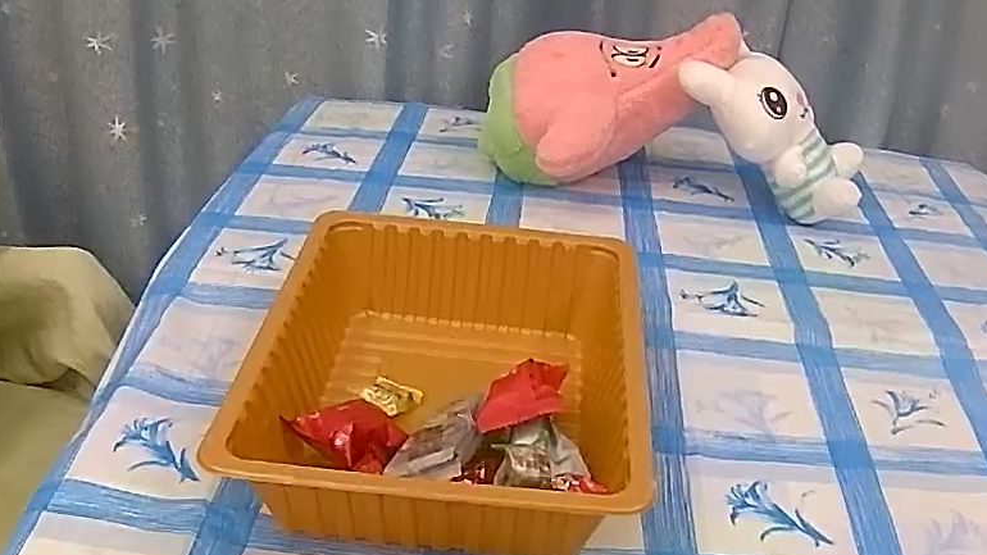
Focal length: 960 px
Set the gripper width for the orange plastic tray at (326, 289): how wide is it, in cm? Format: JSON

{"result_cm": 21.3}

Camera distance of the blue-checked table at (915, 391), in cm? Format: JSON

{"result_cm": 62.3}

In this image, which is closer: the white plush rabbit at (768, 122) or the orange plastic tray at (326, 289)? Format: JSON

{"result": "orange plastic tray"}

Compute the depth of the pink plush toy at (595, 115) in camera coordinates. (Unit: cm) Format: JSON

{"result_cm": 77.4}

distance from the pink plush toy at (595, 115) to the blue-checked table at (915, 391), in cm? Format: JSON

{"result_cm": 34.4}

